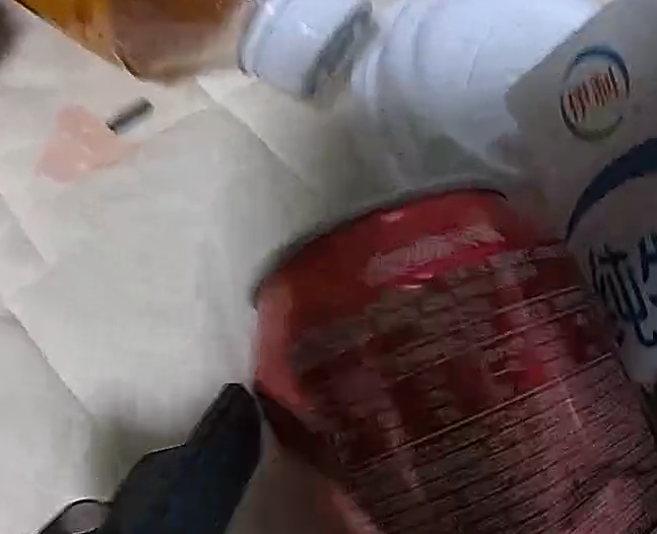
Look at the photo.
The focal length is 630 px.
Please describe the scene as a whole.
A red can with rows of printed text lies in the foreground on a pale, creased surface, with a dark gripper finger beside it. Behind it are a white, ridged plastic object and a white package with Chinese lettering. An amber-coloured object is partly visible at the top left, near a small pinkish patch.
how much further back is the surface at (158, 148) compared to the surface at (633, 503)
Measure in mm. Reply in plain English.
The depth of the surface at (158, 148) exceeds that of the surface at (633, 503) by 81 millimeters.
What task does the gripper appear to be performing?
It appears to be reaching for or grasping a red can.
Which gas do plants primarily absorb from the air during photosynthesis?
Carbon dioxide
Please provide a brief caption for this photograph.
Gripper beside assorted drink containers
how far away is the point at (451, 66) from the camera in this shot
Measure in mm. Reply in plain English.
The depth of the point at (451, 66) is 150 millimeters.
